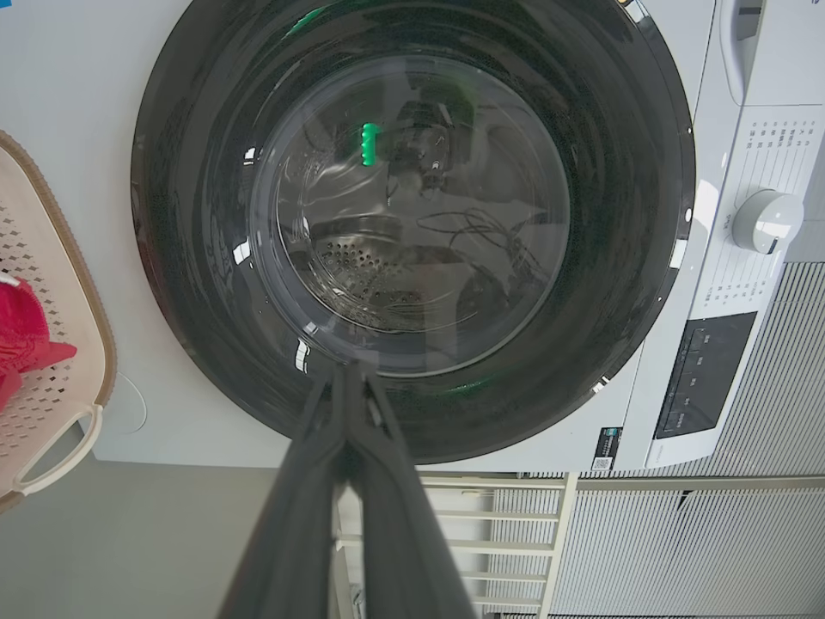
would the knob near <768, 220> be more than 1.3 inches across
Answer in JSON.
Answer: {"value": true}
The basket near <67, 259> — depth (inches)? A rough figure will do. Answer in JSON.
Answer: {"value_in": 16}
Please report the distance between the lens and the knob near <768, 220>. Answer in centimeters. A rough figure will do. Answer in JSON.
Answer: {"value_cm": 33}
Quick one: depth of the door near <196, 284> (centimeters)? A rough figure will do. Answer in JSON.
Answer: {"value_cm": 39}
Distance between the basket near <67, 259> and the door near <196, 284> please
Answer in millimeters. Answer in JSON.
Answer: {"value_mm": 139}
